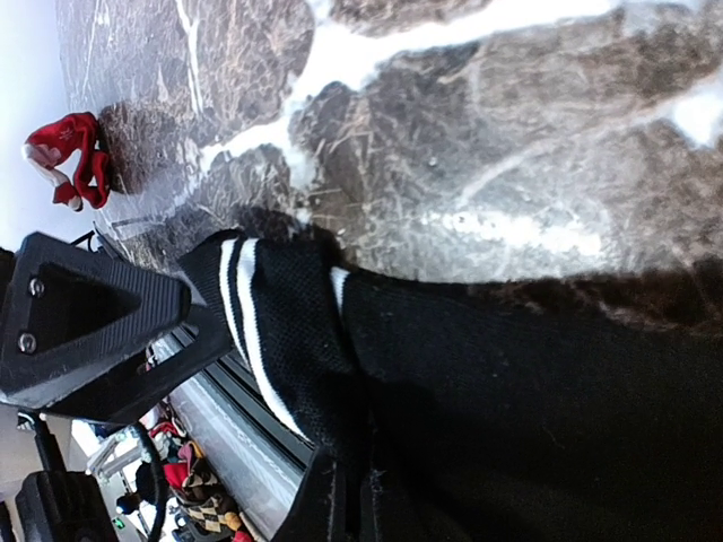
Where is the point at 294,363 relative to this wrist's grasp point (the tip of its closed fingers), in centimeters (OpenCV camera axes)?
(-1.3, -3.2, -1.2)

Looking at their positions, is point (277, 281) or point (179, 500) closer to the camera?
point (277, 281)

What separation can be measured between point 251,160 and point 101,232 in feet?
1.815

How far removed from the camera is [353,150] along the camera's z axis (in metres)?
0.068

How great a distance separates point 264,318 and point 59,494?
119mm

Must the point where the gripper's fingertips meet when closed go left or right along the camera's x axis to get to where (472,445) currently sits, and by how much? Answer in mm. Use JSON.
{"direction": "right", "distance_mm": 22}

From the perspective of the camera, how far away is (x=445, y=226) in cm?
6.0

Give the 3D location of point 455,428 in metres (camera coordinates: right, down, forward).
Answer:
(0.020, 0.030, 0.067)

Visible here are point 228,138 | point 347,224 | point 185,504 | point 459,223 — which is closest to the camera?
point 459,223

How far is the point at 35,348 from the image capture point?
0.341ft

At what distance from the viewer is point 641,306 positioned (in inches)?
1.57

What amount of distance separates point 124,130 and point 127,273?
0.133 m

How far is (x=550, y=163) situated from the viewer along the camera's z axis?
0.043 meters

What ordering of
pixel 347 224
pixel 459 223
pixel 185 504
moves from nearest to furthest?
1. pixel 459 223
2. pixel 347 224
3. pixel 185 504

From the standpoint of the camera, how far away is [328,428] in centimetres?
7.7

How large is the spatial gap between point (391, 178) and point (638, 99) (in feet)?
0.136

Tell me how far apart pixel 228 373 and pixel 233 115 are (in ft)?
0.474

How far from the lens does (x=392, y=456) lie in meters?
0.080

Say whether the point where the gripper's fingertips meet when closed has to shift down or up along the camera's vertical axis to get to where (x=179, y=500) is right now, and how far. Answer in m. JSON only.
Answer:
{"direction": "down", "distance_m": 0.340}

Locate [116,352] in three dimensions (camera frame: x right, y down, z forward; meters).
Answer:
(-0.074, 0.026, 0.105)

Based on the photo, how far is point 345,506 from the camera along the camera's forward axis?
2.70 inches

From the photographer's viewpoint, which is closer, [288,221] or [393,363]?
[393,363]

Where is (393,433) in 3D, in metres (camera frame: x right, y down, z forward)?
(0.009, 0.036, 0.080)

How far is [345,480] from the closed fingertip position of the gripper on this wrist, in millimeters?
20

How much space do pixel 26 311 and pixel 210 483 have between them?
1.781ft

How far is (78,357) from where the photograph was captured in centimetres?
10.2

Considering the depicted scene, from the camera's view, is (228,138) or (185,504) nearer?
(228,138)
